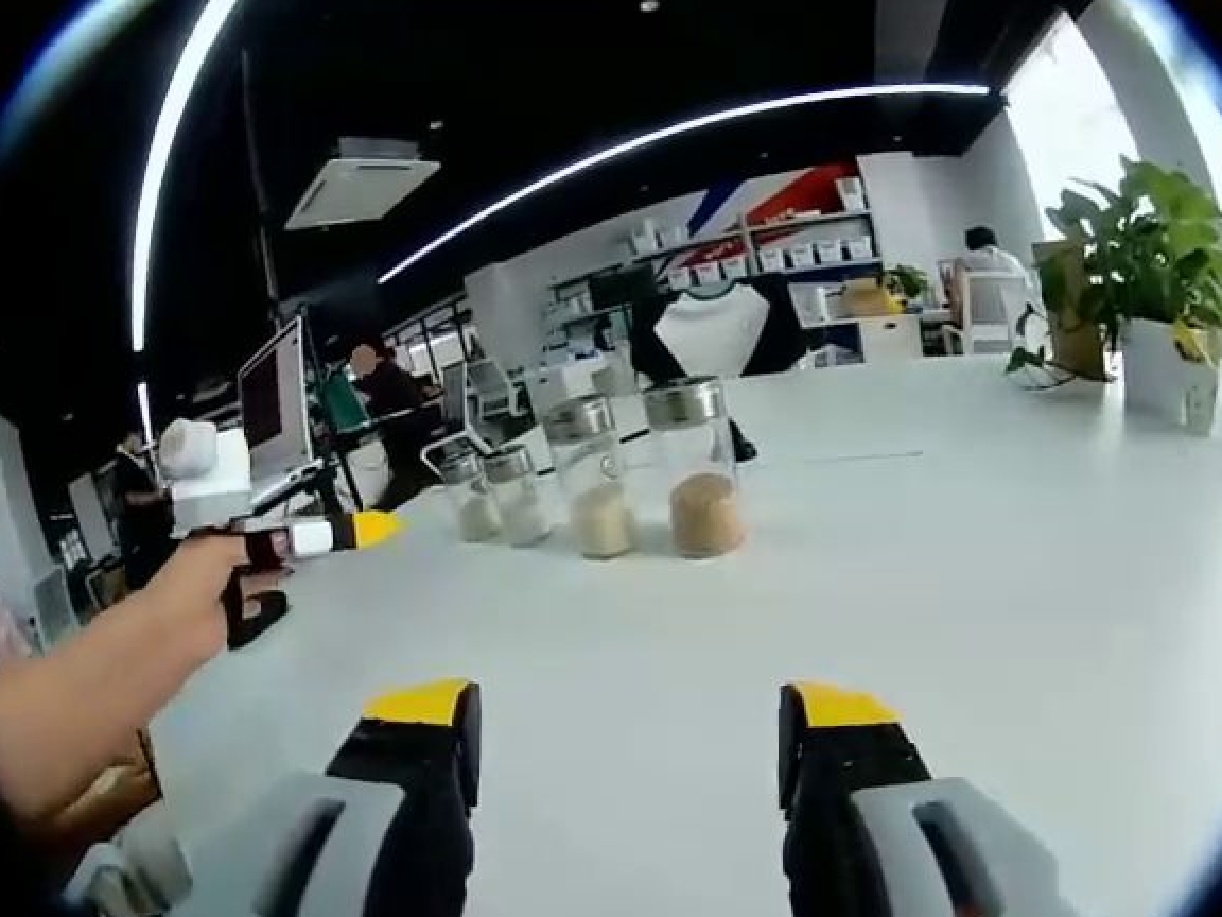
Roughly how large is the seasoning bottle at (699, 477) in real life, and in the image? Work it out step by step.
Physical size: about 12.8 cm
Edge pixels: (680, 380), (715, 555)
Size in pixels = sqrt((715 - 680)^2 + (555 - 380)^2) = 178 px
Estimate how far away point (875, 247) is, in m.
3.719
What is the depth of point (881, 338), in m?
2.270
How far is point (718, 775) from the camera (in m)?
0.154
